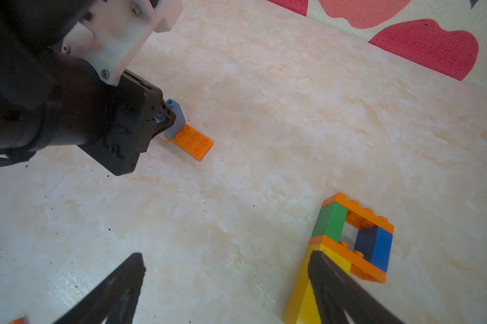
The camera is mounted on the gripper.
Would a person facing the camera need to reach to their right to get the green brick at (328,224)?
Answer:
No.
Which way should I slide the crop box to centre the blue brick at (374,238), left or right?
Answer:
Right.
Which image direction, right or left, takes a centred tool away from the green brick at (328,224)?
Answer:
Left.
